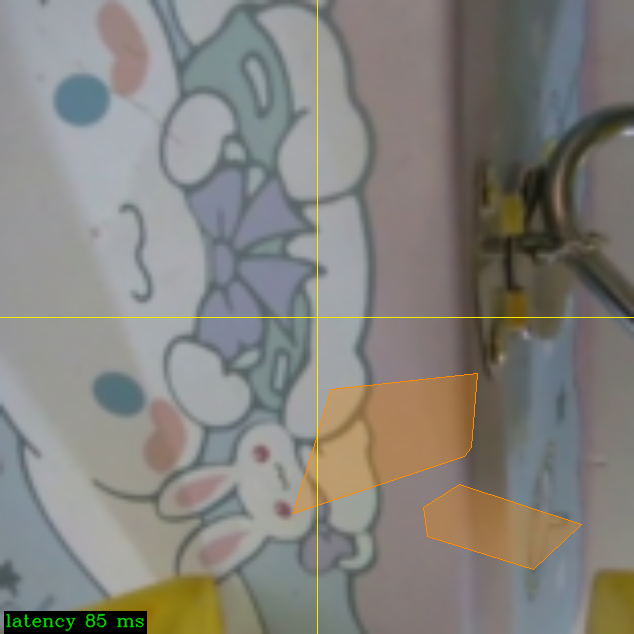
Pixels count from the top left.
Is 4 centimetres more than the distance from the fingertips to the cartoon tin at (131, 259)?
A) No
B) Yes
A
